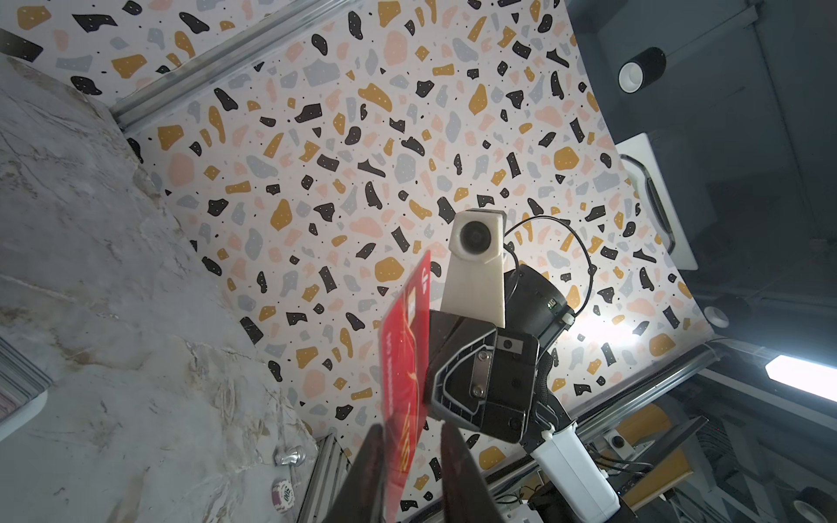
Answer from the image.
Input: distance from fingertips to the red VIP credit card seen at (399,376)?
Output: 20 millimetres
